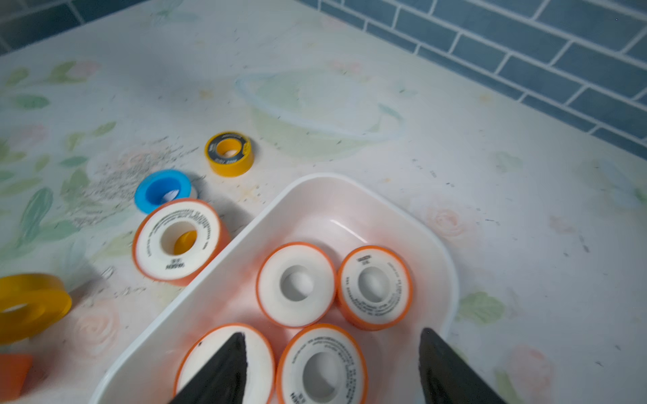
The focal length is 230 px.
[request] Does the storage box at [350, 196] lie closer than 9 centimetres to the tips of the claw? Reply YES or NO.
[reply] NO
